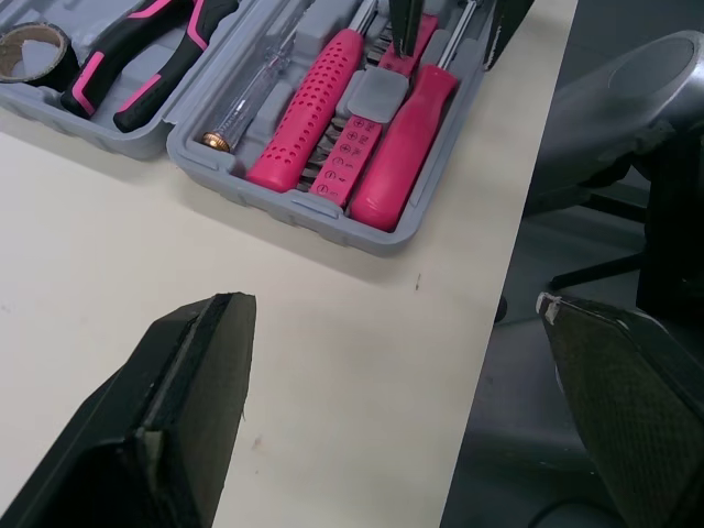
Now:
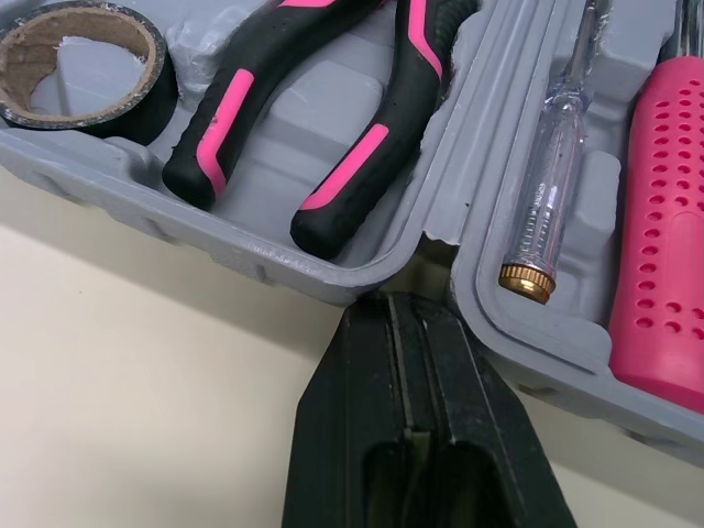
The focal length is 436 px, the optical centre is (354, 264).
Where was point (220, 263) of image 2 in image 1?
[91, 143]
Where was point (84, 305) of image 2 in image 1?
[31, 162]
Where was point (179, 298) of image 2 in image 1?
[72, 159]
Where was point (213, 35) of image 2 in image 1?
[89, 35]
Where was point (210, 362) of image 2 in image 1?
[83, 184]
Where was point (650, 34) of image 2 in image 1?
[330, 18]
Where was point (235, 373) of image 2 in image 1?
[93, 188]
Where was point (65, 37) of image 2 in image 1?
[25, 40]
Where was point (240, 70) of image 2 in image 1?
[96, 52]
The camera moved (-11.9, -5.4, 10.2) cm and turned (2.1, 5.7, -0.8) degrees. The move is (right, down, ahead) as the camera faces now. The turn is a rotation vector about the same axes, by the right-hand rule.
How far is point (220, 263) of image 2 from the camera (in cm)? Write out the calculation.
In image 1: (91, 143)
Lens distortion: small
Without the rotation = (91, 143) rotated by (-2.1, -5.7, 0.8) degrees = (33, 148)
Disparity in x = 33 - 220 = -187 px
Pixels from centre = 33 - 354 = -321 px
Depth = (focal length · move right - pixels from centre · move ahead) / disparity = (436 · (-11.9) - (-321) · 10.2) / (-187) = (-5188.4 - (-3274.2)) / (-187) = -1914.2 / (-187) = 10.2 cm
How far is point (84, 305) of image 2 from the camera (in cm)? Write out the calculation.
In image 1: (31, 162)
Lens distortion: small
Without the rotation = (31, 162) rotated by (-2.1, -5.7, 0.8) degrees = (-37, 166)
Disparity in y = 166 - 305 = -139 px
Pixels from centre = 166 - 264 = -98 px
Depth = (focal length · move down - pixels from centre · move ahead) / disparity = (436 · (-5.4) - (-98) · 10.2) / (-139) = (-2354.4 - (-999.6)) / (-139) = -1354.8 / (-139) = 9.7 cm
